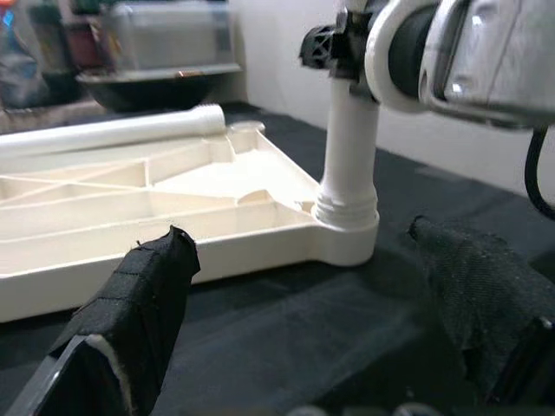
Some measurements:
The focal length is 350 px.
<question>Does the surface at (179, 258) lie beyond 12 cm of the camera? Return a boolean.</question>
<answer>False</answer>
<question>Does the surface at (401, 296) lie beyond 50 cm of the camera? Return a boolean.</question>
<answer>False</answer>
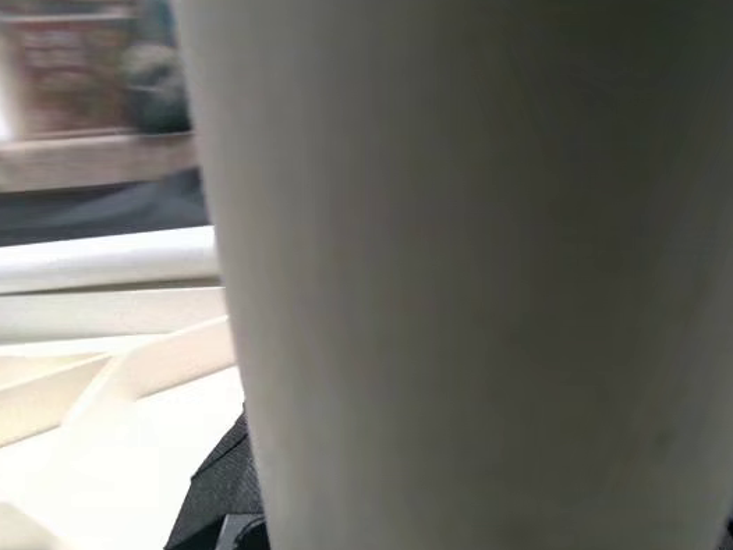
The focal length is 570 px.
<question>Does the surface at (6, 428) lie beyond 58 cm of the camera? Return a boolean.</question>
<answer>False</answer>
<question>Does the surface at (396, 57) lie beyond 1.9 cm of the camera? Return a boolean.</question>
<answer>True</answer>
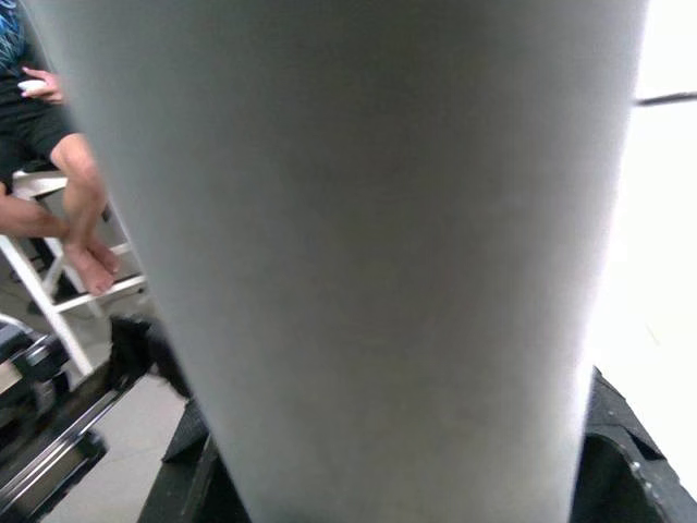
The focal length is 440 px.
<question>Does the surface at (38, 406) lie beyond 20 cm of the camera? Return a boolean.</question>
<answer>False</answer>
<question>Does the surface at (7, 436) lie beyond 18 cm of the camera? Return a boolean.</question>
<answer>False</answer>
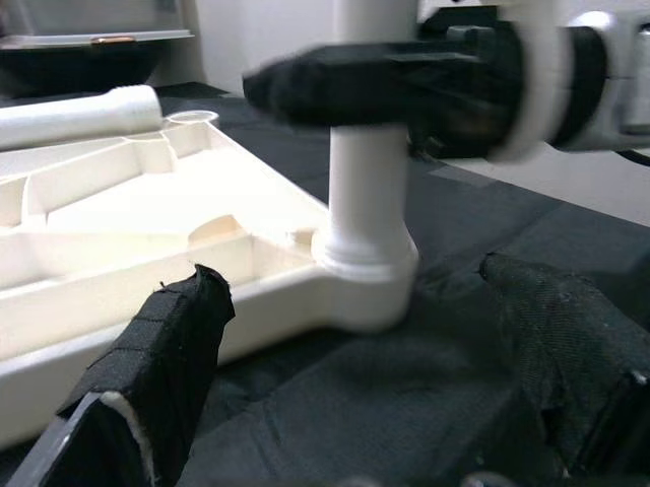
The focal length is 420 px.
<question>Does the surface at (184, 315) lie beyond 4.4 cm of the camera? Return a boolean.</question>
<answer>True</answer>
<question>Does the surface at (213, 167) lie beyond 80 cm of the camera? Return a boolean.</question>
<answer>False</answer>
